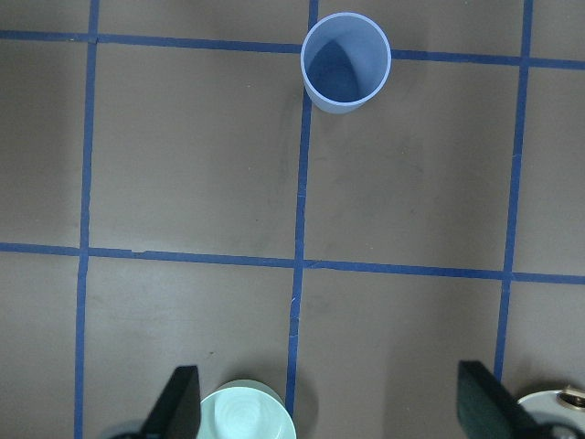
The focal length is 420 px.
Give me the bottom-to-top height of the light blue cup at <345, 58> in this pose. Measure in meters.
It stands 0.103 m high.
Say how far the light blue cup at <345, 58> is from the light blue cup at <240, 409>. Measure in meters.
Around 0.407 m.
